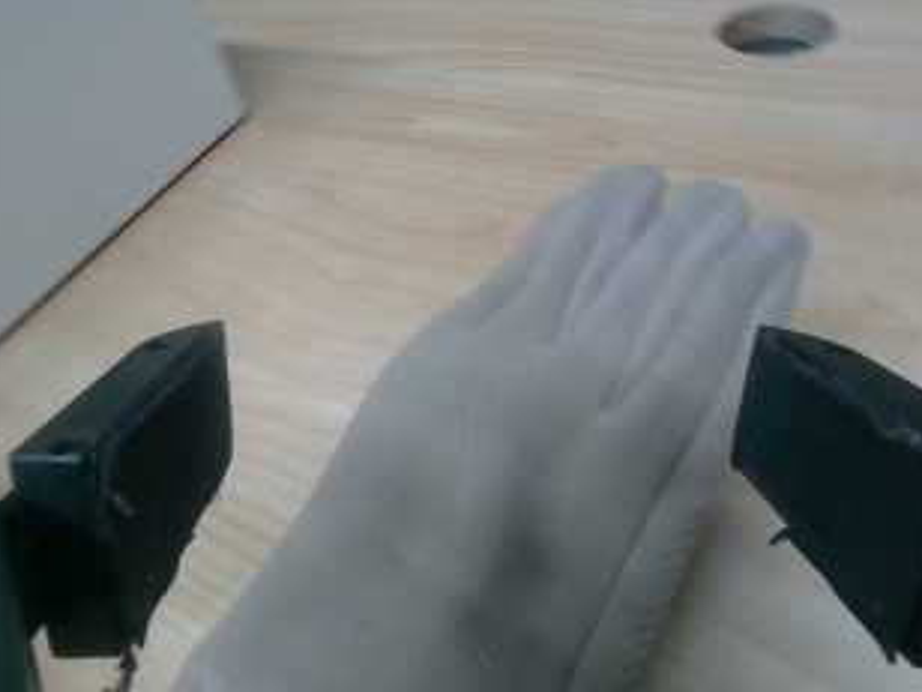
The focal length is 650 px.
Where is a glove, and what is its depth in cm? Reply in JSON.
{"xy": [474, 567], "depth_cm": 13.0}
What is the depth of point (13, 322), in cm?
27.3
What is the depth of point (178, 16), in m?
0.301
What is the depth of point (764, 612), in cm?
15.0
